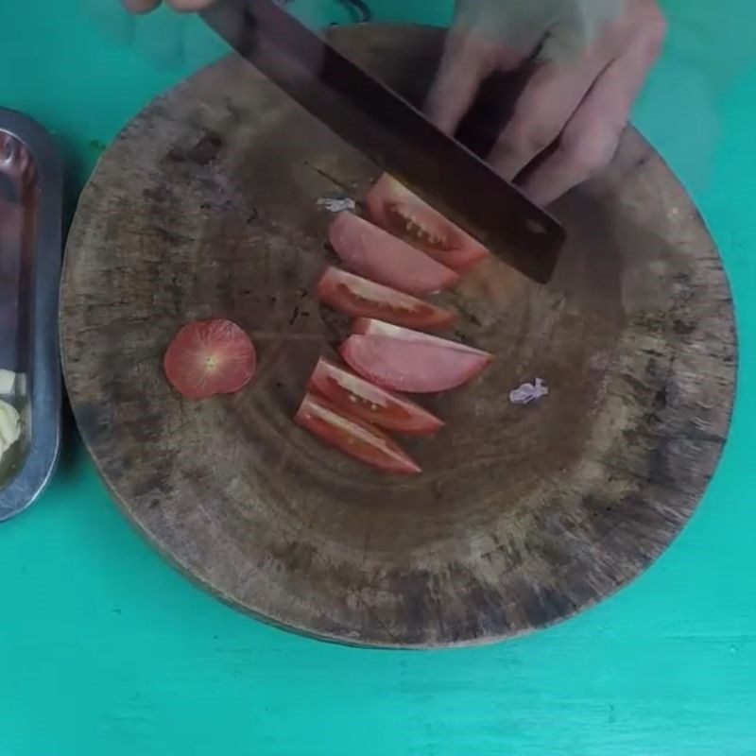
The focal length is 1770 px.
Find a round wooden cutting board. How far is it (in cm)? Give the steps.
Pixel: (491, 455)
Endpoints: (66, 271), (709, 479)
Apparent size = √((709 - 66)² + (479 - 271)²) = 676 px
Real size ≈ 30.0 cm
Distance from the camera = focal length · real size / apparent size = 1770 · 30.0 / 676 = 78.6 cm
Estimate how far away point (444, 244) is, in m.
0.822
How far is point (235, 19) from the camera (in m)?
0.741
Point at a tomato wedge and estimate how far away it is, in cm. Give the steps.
Pixel: (411, 364)
Endpoints: (341, 354), (479, 371)
Apparent size = √((479 - 341)² + (371 - 354)²) = 139 px
Real size ≈ 6.2 cm
Distance from the camera = focal length · real size / apparent size = 1770 · 6.2 / 139 = 78.9 cm
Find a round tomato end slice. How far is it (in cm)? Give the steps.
Pixel: (210, 359)
Endpoints: (163, 368), (254, 351)
Apparent size = √((254 - 163)² + (368 - 351)²) = 93 px
Real size ≈ 4.0 cm
Distance from the camera = focal length · real size / apparent size = 1770 · 4.0 / 93 = 76.1 cm
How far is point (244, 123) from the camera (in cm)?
82.4
